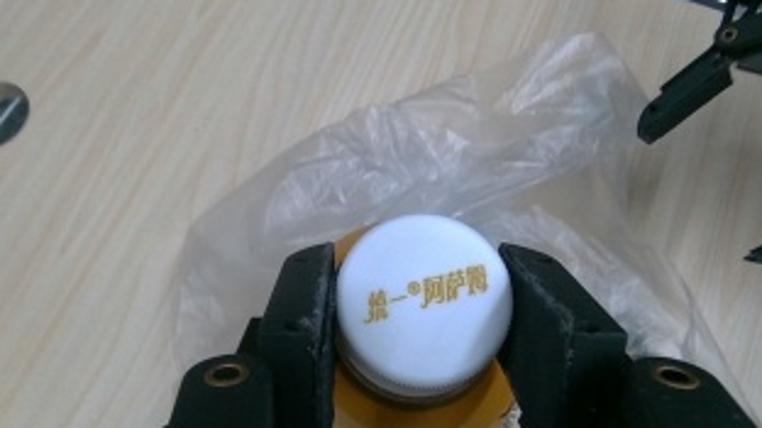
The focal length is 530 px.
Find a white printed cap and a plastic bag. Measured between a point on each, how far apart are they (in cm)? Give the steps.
White printed cap: at (423, 289), depth ≈ 9.2 cm
Plastic bag: at (494, 150), depth ≈ 26.8 cm
Difference in the image plane ≈ 7.9 cm
Depth difference = 26.8 - 9.2 = 17.6 cm
Straight-line distance = √(difference in the image plane² + depth difference²) = √(7.9² + 17.6²) = 19.3 cm
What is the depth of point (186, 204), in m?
0.31
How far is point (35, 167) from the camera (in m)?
0.32
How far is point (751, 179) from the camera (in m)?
0.31
